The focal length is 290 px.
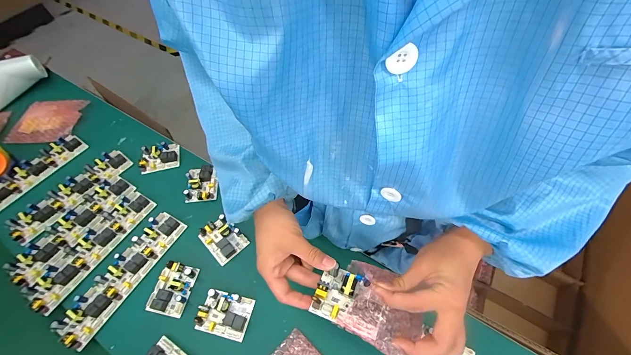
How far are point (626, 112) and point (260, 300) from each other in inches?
19.21

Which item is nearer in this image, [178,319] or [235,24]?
[235,24]

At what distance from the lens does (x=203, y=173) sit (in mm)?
616

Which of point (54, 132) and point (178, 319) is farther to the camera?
point (54, 132)

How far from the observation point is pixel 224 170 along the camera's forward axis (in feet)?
1.34

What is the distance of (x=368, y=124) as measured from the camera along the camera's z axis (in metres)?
0.25

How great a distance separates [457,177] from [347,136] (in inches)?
4.24

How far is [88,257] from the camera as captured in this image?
54.2cm

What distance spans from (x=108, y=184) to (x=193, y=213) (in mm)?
217

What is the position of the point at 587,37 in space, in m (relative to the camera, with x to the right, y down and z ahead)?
(0.140, -0.072, 0.150)

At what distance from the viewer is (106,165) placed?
2.163ft

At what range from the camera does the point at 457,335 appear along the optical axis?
0.30 meters

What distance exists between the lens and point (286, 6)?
16.9 cm

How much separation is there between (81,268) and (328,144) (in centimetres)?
54.4

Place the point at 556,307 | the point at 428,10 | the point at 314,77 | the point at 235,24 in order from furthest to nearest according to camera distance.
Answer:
the point at 556,307, the point at 314,77, the point at 235,24, the point at 428,10

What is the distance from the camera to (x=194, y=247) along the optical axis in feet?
1.81

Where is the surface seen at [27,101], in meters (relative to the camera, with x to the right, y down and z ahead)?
(-0.858, -0.225, 0.872)

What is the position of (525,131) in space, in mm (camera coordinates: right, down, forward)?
(141, -31, 197)

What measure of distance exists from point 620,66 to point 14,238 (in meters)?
0.87

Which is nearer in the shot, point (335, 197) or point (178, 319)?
point (335, 197)

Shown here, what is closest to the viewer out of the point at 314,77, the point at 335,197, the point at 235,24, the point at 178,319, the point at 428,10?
the point at 428,10

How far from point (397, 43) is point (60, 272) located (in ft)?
2.13

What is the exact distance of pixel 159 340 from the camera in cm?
46.6
